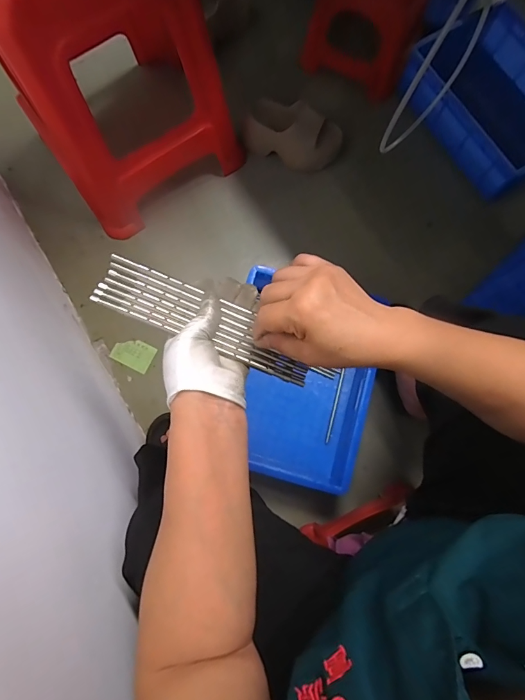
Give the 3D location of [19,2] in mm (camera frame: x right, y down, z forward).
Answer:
(-303, -433, 460)

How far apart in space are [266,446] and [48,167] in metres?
0.88

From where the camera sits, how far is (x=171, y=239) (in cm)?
89.5

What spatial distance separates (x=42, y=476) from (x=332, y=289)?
1.208 feet

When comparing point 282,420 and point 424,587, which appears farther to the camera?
point 282,420

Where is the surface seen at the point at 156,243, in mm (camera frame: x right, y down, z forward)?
(-258, -258, 895)

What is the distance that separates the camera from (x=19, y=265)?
701 mm

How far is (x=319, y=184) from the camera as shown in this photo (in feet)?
2.98

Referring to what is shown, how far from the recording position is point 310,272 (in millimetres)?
312

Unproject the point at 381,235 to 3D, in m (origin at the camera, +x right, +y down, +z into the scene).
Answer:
(0.290, -0.279, 0.898)

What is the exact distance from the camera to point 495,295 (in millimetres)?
712

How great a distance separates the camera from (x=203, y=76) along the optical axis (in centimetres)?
68.7

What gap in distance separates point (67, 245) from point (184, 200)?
297mm

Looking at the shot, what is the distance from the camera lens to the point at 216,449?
0.971 ft

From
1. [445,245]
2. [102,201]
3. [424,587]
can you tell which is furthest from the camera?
[445,245]

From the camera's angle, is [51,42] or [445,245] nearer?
[51,42]

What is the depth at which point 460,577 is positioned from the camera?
9.34 inches

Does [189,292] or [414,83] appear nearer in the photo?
[189,292]

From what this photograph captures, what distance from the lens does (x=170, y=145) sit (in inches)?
29.68

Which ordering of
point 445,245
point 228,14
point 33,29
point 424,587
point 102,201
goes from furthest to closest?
point 228,14 > point 445,245 > point 102,201 > point 33,29 > point 424,587

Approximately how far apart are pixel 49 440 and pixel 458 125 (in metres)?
1.06

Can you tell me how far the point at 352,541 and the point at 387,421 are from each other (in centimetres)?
30.8

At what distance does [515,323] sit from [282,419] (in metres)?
0.51
